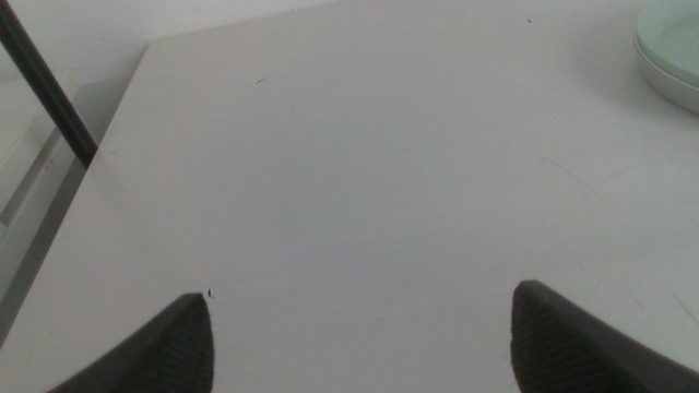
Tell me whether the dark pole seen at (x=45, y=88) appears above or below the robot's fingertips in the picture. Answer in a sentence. The dark pole seen at (x=45, y=88) appears above the robot's fingertips in the picture.
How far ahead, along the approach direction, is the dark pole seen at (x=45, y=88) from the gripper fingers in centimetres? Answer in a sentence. The fingertips would draw even with the dark pole seen at (x=45, y=88) after a forward move of 28.6 cm.
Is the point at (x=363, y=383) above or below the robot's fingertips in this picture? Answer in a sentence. The point at (x=363, y=383) appears below the robot's fingertips in the picture.
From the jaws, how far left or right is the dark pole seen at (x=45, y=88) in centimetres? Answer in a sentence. With respect to the gripper tips, the lateral displacement of the dark pole seen at (x=45, y=88) is 23.5 cm to the left.
